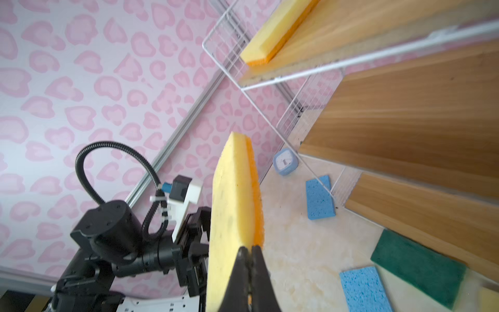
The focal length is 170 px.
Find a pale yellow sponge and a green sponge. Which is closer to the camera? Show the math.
Pale yellow sponge: pixel (236, 226), depth ~ 9.9 cm
Green sponge: pixel (435, 274), depth ~ 29.2 cm
Depths: 9.9 < 29.2
Answer: pale yellow sponge
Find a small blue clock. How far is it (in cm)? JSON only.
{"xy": [284, 158], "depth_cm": 69.3}
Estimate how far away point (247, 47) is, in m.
0.24
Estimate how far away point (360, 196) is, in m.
0.45
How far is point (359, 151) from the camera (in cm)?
25.3
